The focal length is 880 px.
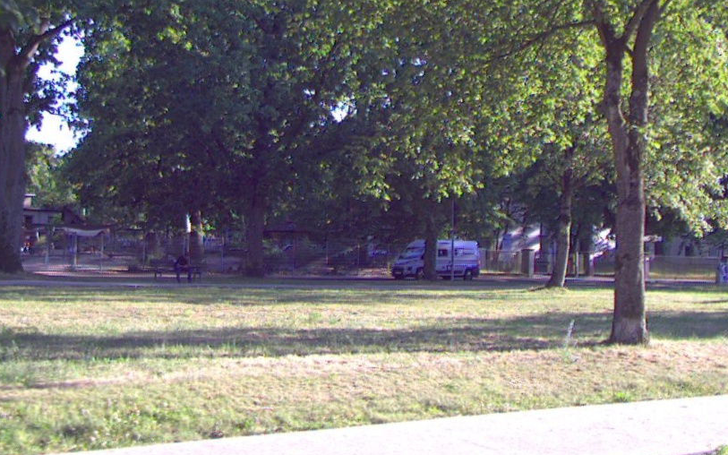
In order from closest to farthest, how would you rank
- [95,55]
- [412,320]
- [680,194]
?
1. [412,320]
2. [680,194]
3. [95,55]

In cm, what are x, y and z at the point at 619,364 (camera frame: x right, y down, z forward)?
(286, 150, 1051)

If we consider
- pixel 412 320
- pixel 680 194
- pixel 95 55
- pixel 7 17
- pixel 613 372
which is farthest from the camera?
pixel 95 55

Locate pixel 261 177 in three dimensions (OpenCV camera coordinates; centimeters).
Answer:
(-390, -179, 3325)

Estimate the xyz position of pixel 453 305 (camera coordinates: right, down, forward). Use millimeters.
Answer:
(1831, 1595, 19008)

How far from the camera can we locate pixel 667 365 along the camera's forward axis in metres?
10.7

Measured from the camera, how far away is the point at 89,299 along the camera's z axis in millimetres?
16241

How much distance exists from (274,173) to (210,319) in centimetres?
2023

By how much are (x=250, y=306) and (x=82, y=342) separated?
21.5 feet

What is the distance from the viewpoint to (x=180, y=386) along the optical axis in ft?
23.7

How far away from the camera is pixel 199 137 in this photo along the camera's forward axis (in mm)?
38123

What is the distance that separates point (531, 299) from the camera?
887 inches

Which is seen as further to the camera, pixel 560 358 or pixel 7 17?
pixel 560 358

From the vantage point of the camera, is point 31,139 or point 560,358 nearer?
point 560,358

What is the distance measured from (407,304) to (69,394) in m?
12.8

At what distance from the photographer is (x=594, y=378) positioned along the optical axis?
377 inches

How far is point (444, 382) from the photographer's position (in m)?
8.52

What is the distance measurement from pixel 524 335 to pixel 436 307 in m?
5.87

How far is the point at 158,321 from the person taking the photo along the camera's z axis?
12.2 meters

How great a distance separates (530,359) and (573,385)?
37.6 inches

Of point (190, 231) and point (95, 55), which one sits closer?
point (95, 55)

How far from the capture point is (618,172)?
12.6 meters

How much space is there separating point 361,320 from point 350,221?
4741 centimetres
